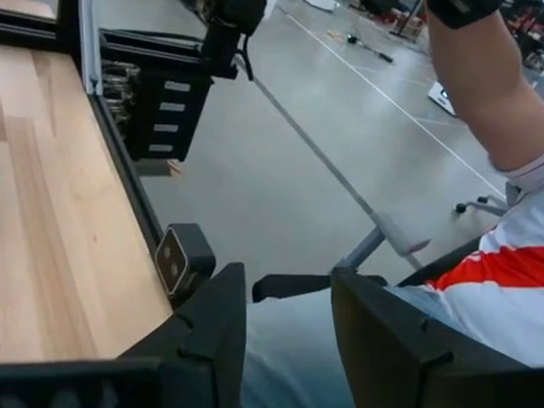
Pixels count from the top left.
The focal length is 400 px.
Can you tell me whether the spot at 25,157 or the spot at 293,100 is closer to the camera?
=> the spot at 25,157
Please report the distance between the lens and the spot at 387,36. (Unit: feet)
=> 16.8 ft
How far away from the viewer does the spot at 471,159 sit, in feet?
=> 11.1 ft
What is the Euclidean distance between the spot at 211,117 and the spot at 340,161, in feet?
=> 2.6 ft
